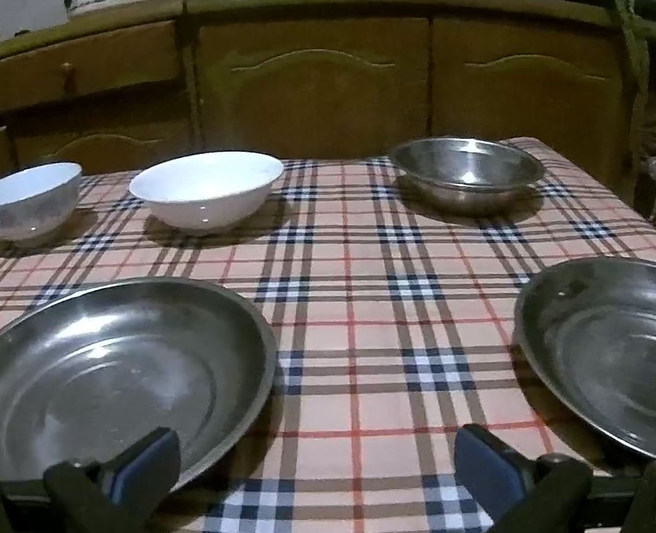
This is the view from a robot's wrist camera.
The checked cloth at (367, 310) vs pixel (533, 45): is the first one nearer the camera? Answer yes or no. Yes
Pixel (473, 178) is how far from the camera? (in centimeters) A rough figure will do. 58 centimeters
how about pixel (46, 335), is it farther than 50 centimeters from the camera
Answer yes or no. No
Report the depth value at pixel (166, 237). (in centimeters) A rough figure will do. 49 centimeters
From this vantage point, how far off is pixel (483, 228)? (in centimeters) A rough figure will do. 49 centimeters
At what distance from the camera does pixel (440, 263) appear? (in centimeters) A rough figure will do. 43 centimeters
